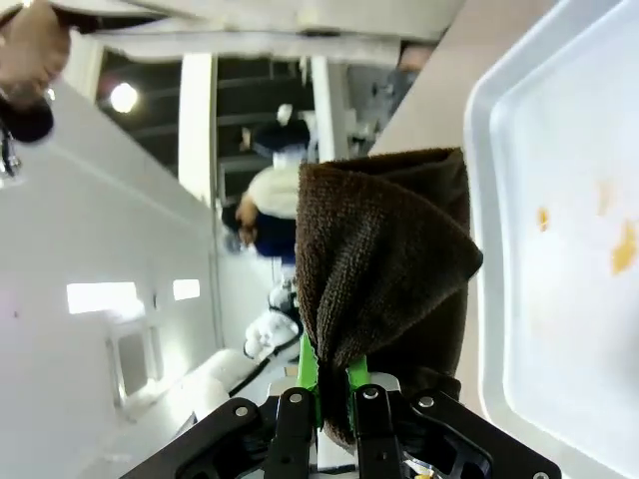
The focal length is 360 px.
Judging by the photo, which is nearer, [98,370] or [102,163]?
[98,370]

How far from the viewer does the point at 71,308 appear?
6.585 feet

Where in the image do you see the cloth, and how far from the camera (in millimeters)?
(384, 259), 120 millimeters

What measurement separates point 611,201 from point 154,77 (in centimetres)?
691.2

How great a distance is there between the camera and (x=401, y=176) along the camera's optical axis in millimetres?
130

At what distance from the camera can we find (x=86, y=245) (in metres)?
2.282

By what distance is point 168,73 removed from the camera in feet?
18.503

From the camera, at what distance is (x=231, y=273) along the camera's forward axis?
584.2 centimetres

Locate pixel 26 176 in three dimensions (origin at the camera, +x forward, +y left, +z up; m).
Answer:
(1.624, 1.724, 0.411)

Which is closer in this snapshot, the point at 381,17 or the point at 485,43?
the point at 485,43

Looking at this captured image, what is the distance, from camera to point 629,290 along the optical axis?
0.180 meters

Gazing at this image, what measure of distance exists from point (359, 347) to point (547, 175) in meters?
0.250

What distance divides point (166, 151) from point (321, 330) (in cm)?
620.7

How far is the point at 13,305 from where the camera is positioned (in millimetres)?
1451

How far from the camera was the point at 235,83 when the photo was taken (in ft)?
20.120

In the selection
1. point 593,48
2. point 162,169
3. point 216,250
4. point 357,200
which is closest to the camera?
point 357,200

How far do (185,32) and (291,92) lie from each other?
6262 mm

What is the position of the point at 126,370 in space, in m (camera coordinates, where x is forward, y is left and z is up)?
(2.577, 1.578, -1.021)
